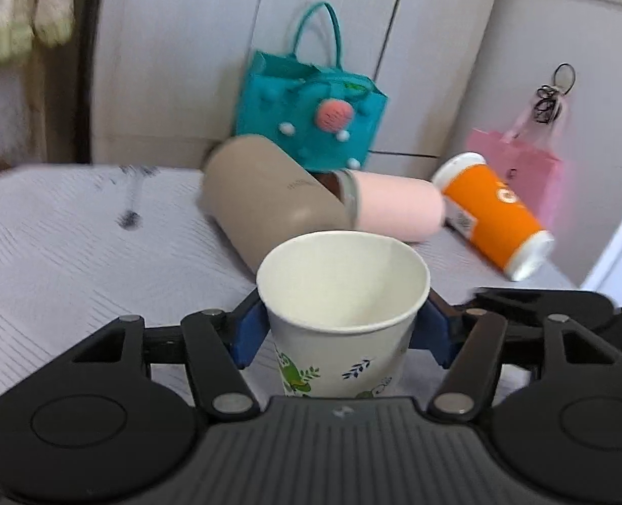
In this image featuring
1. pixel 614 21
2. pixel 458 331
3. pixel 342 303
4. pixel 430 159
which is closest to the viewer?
pixel 458 331

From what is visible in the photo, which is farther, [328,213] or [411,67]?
[411,67]

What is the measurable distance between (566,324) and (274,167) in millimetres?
201

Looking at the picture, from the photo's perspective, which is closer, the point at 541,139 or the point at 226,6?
the point at 226,6

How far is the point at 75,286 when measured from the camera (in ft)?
0.680

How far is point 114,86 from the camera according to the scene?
0.682 meters

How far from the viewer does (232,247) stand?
281 mm

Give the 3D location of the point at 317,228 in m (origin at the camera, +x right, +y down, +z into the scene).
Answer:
(0.004, -0.015, 0.228)

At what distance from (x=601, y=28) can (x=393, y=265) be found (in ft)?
3.076

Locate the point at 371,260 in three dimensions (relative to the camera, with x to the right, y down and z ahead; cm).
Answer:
(2.6, 0.4, 16.3)

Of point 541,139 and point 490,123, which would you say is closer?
point 541,139

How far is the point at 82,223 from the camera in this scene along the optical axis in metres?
0.252

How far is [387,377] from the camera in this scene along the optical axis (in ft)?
0.431

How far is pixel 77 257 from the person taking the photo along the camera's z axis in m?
0.226

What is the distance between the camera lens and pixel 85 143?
769mm

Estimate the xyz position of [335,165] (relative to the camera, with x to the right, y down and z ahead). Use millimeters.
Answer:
(52, -188, 799)

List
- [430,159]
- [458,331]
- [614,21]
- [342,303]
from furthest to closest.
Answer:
[430,159], [614,21], [342,303], [458,331]

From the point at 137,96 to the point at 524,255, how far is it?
79.1 cm

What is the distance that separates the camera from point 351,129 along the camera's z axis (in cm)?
74.2

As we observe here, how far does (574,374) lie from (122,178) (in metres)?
0.350

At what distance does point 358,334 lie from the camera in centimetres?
11.2

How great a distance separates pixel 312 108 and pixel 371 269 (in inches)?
23.36

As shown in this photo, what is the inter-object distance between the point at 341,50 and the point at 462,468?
34.76 inches
